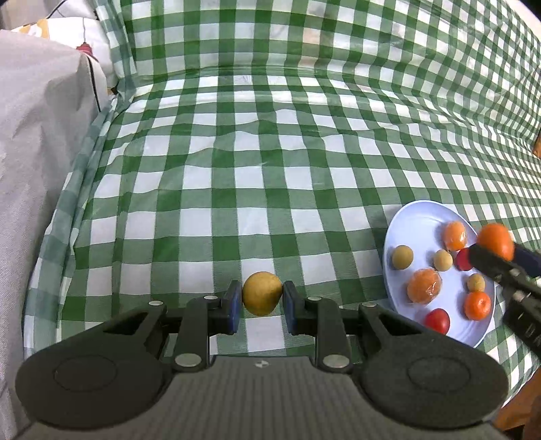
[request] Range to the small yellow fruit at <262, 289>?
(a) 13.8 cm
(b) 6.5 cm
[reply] a
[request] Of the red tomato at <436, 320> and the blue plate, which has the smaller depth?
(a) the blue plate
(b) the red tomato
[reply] b
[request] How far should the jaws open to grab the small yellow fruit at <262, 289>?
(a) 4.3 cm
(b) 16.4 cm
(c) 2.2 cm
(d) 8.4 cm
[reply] c
